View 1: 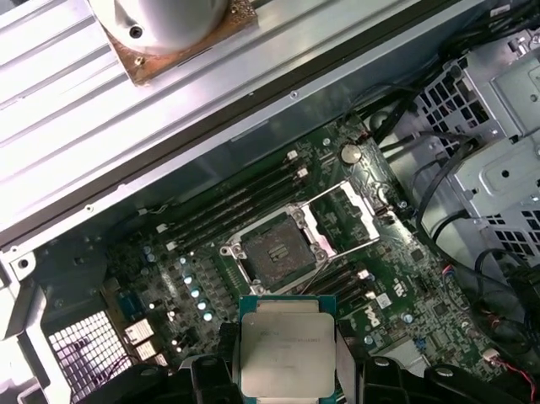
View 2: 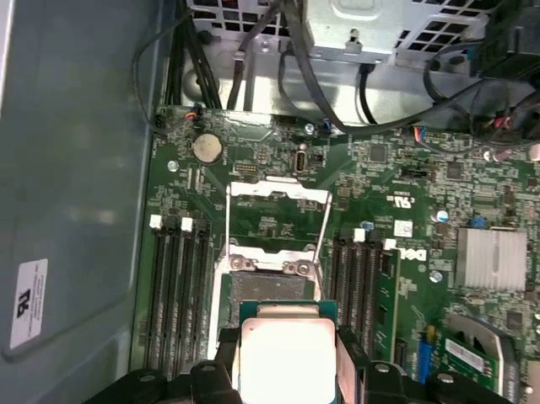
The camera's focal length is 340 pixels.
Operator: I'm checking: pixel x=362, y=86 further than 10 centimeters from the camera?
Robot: Yep.
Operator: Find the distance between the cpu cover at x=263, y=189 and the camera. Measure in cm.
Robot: About 23.7 centimeters.
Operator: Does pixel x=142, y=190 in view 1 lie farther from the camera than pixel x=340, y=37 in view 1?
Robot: Nope.
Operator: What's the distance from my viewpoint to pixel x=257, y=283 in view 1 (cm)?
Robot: About 33.4 centimeters.
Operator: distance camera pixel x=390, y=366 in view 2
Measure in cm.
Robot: About 10.8 centimeters.
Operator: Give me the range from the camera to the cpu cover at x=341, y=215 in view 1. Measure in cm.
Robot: About 34.2 centimeters.
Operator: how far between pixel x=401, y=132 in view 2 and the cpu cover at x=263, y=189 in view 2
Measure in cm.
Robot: About 11.1 centimeters.
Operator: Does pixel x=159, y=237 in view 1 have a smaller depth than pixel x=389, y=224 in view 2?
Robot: Nope.
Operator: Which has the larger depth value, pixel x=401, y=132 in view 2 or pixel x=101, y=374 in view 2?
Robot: Pixel x=401, y=132 in view 2.
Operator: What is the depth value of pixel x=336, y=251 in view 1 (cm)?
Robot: About 33.8 centimeters.
